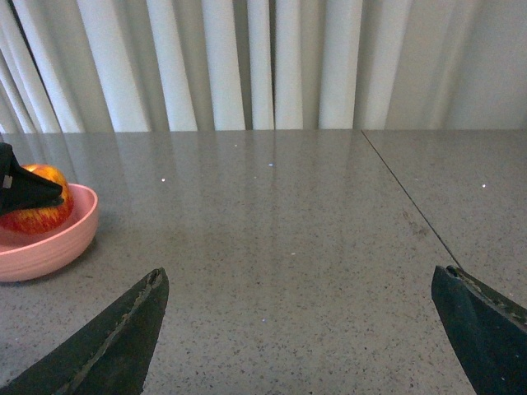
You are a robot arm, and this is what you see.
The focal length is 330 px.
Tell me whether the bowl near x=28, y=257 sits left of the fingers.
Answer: Yes
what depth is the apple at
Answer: 328 millimeters
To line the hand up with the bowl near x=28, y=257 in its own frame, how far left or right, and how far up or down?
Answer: Left by 220 millimeters; down by 120 millimeters
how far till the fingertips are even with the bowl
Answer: 151 millimeters
